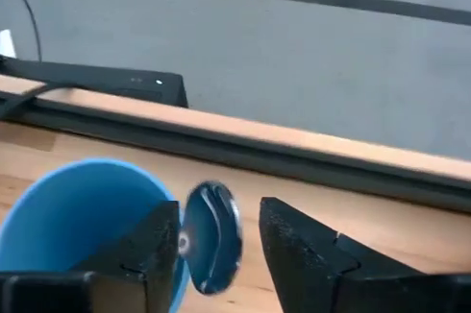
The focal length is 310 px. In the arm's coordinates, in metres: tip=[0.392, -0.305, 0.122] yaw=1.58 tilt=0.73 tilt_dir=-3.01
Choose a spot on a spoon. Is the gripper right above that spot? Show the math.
Spoon: at (210, 235)
Going straight down, the gripper lands at: (225, 218)
Gap right in the image ≈ -0.007 m
Gap up in the image ≈ -0.007 m
Image right, in the arm's axes = (cos(yaw), sin(yaw)) = (cos(1.58), sin(1.58)) = (-0.009, 1.000)
Image up, in the arm's axes = (-sin(yaw), cos(yaw)) = (-1.000, -0.009)
Move = gap right × image right + gap up × image up = -0.007 × (-0.009, 1.000) + (-0.007) × (-1.000, -0.009) = (0.007, -0.007) m
New position = tip + move = (0.392, -0.305) + (0.007, -0.007) = (0.399, -0.312) m
Length of the move = √(0.007² + (-0.007)²) = 0.010 m
Lined up (within 0.02 m)? 0.010 < 0.02, so yes
